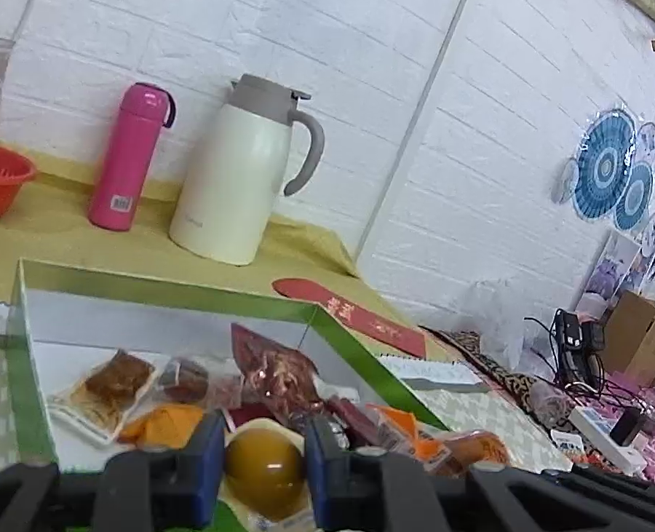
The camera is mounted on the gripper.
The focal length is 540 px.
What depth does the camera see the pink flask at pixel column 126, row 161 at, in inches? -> around 25.8 in
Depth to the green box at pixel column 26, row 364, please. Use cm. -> around 25.2 cm
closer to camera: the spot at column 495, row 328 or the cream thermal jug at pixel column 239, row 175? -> the cream thermal jug at pixel column 239, row 175
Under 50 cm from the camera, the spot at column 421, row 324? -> no
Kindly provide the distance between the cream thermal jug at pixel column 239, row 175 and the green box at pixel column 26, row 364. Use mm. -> around 485 mm
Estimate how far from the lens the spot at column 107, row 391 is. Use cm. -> around 33.0 cm
